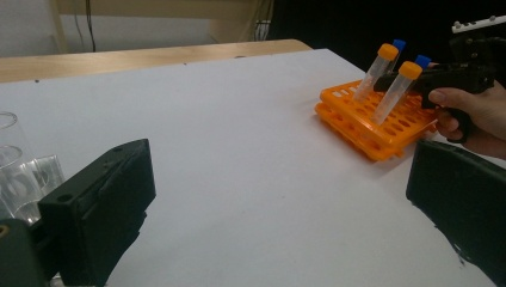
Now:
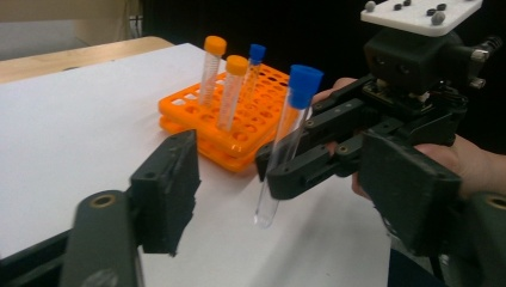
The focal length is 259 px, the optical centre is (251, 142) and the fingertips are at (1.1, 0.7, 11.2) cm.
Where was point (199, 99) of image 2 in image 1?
[355, 95]
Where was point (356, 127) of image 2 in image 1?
out of view
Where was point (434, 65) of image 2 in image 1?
out of view
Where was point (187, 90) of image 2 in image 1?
[343, 86]
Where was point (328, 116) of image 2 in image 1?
out of view
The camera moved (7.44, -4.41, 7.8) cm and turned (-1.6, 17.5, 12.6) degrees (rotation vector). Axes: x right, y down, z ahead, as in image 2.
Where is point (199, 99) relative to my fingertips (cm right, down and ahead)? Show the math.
Match in image 1: (355, 95)
Lens distortion: small
With the camera's turn undone = (355, 95) rotated by (1.6, -17.5, -12.6) degrees = (259, 79)
Parallax in x = 259 − 199 = 60 px
Pixels from centre = 259 − 251 = 8 px
Depth = (focal length × move right − pixels from centre × move ahead) ÷ parallax = (259 × 7.44 − 8 × 7.8) ÷ 60 = (1926.96 − 62.4) ÷ 60 = 1864.56 ÷ 60 = 31.1 cm
Right of the camera = (x − centre x) × depth ÷ focal length = (199 − 251) × 31.1 ÷ 259 = -6.2 cm
Down from the camera = (y − centre y) × depth ÷ focal length = (99 − 142) × 31.1 ÷ 259 = -5.2 cm
Offset = (right, down, depth) − fingertips = (-6.2, -5.2, 31.1) − (1.1, 0.7, 11.2) = (-7.3, -5.9, 19.9) cm
Between the fingers? no
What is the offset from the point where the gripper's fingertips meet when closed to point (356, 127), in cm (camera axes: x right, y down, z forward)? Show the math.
Match in image 1: out of view, so can't triangulate
Depth ≈ 18.6 cm
Right of the camera = (x − centre x) × depth ÷ focal length = (356 − 251) × 18.6 ÷ 259 = 7.5 cm
Down from the camera = (y − centre y) × depth ÷ focal length = (127 − 142) × 18.6 ÷ 259 = -1.1 cm
Offset = (right, down, depth) − fingertips = (7.5, -1.1, 18.6) − (1.1, 0.7, 11.2) = (6.4, -1.8, 7.4) cm
Between the fingers? no
